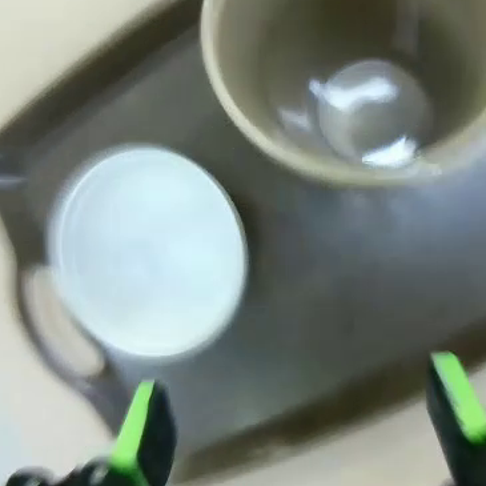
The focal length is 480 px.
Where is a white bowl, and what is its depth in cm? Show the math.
Location: (147, 250)
Edge pixels: (79, 182), (224, 327)
Size in pixels = sqrt((224 - 79)^2 + (327 - 182)^2) = 205 px
Actual size ≈ 13.0 cm
Depth = focal length * actual size / size in pixels = 480 * 13.0 / 205 = 30.4 cm
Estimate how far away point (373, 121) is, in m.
0.271
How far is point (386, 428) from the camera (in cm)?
28.7
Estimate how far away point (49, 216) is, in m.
0.306
